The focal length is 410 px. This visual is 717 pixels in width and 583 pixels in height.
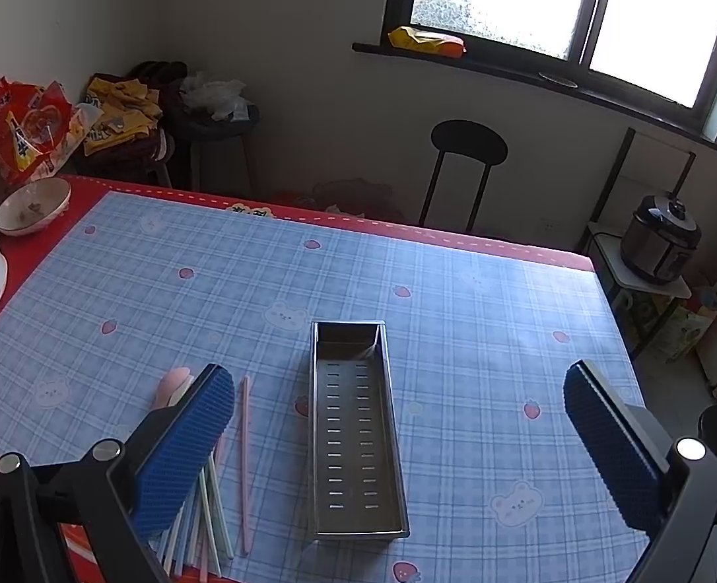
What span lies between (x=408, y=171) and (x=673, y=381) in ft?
4.985

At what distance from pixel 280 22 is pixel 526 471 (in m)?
1.395

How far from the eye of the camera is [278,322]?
1.907 feet

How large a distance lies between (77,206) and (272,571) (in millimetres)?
799

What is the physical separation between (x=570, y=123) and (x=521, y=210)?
0.403 m

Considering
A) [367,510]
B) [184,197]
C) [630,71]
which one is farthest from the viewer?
[630,71]

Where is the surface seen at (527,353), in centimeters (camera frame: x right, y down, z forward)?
(25.1, 9.8, 57.2)

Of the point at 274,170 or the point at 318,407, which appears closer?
the point at 318,407

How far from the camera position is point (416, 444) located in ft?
1.519

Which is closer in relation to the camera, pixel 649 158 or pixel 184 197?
pixel 184 197

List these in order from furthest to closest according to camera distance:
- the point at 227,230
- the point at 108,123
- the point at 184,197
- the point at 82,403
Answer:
1. the point at 108,123
2. the point at 184,197
3. the point at 227,230
4. the point at 82,403

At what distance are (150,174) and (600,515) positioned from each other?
1244mm

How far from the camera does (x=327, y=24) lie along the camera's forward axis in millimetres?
1120

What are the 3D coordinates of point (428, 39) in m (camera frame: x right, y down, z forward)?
(0.214, -0.802, 1.109)

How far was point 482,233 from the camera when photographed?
5.201 feet

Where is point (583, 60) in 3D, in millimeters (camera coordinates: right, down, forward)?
(821, -837, 1145)

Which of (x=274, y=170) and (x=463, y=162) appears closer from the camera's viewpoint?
(x=463, y=162)

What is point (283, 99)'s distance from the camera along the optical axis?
1309 mm

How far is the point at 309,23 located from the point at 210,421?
137.0cm

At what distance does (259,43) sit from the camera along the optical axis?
1.181 metres

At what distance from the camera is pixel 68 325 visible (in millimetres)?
518

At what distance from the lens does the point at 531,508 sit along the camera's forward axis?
0.400 metres

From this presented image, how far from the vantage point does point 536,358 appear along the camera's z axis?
56.5 centimetres
